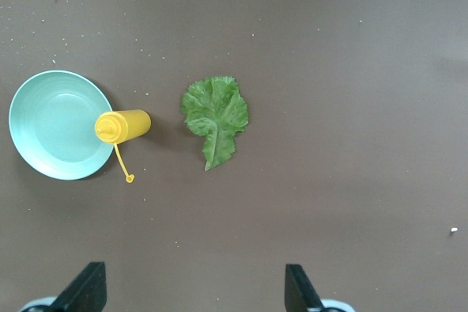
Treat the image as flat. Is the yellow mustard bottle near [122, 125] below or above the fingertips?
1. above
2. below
1
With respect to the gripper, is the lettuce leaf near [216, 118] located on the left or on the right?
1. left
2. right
2
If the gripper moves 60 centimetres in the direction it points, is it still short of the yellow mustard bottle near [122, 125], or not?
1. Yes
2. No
2
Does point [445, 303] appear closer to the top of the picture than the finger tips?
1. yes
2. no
2
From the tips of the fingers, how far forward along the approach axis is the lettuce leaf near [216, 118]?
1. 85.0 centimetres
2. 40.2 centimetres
2
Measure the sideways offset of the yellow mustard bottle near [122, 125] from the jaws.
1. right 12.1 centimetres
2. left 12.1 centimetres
2
